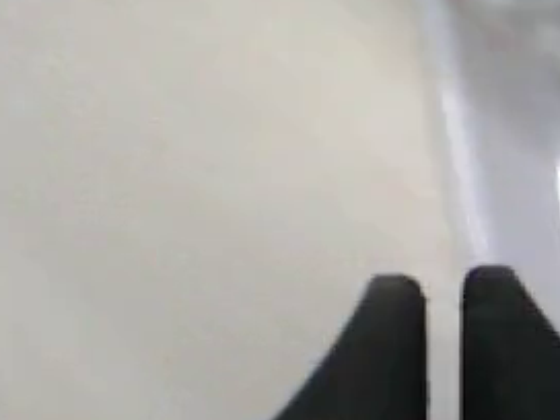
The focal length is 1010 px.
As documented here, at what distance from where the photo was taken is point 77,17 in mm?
254

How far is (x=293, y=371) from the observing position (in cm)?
21.1

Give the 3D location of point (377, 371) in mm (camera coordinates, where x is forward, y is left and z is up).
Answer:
(92, -9, -14)

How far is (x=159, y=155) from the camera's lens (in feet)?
0.772

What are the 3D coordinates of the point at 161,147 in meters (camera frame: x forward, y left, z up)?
(0.236, 0.027, 0.014)

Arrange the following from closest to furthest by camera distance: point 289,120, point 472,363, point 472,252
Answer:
point 472,363, point 472,252, point 289,120

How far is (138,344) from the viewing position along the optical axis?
0.745 ft

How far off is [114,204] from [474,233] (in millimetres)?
85

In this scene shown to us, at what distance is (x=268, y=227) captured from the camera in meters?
0.220

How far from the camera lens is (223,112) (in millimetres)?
231

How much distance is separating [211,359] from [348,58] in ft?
0.230

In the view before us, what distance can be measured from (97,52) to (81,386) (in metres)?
0.077

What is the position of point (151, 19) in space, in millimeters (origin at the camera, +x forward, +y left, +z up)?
(245, 31, 46)

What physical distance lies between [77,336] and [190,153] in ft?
0.153

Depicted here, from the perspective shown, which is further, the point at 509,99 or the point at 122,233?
the point at 122,233

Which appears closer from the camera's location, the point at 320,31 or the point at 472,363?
the point at 472,363

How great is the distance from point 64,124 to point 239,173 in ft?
0.160

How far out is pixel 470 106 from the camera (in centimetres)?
20.3

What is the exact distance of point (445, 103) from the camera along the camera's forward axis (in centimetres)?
20.7

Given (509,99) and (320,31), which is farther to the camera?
(320,31)

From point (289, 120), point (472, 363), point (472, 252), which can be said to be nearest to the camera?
point (472, 363)

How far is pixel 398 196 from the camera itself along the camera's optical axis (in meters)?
0.209

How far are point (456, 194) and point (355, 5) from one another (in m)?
0.051
